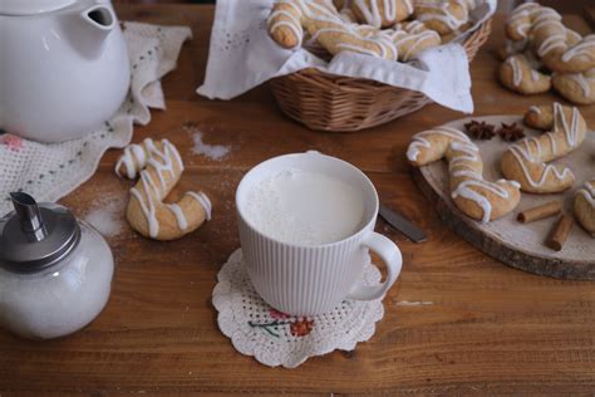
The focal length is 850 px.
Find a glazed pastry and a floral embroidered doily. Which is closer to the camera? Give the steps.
Glazed pastry: pixel (465, 174), depth ≈ 67.1 cm
Floral embroidered doily: pixel (286, 328), depth ≈ 58.7 cm
Depths: 58.7 < 67.1
Answer: floral embroidered doily
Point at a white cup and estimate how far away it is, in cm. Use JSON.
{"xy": [314, 263], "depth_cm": 53.5}
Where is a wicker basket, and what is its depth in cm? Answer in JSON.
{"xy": [352, 94], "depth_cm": 70.8}
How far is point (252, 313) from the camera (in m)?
0.59
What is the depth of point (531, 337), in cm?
59.6
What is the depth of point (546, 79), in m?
0.82
